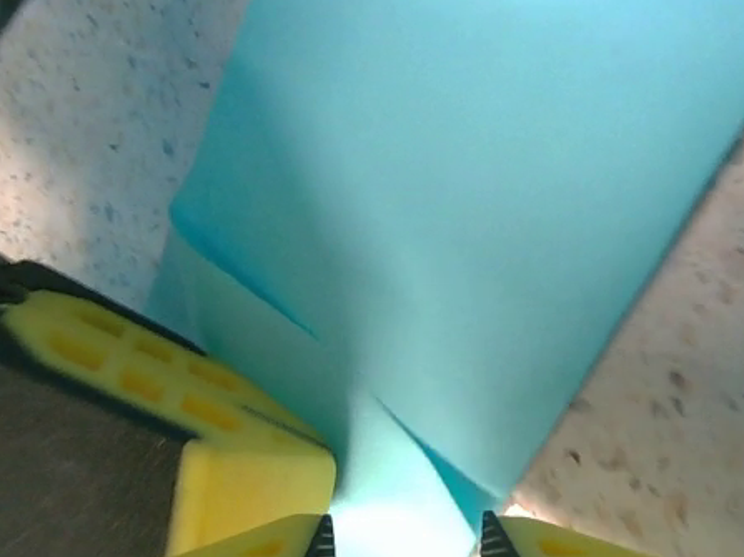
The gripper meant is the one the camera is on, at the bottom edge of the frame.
Input: is the light-turquoise paper at pixel (483, 105) left of the jaws
Answer yes or no.
Output: No.
Input: Is the light-turquoise paper at pixel (483, 105) higher or lower than the gripper's aim point in the wrist camera, and by what distance in centimeters? Roughly is fine. Positive means up.
Output: 5
Input: Distance from the jaw tips to the light-turquoise paper at pixel (483, 105) along the approach axis in centimeters? Roughly is fine.
Output: 4
